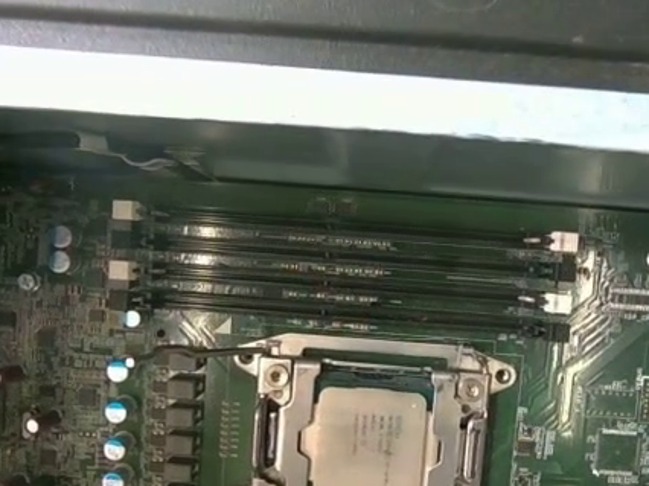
**Estimate depth: the spot at pixel 198,322.
(A) 9 inches
(B) 13 inches**
(A) 9 inches

**In this picture, how far from the camera is the spot at pixel 259,451?
(A) 41 inches
(B) 19 inches
(C) 9 inches**
(C) 9 inches

**The spot at pixel 384,19 closer than 6 inches to the lens?
(A) No
(B) Yes**
(B) Yes

**Say the depth of the spot at pixel 626,137.
(A) 3 inches
(B) 4 inches**
(A) 3 inches

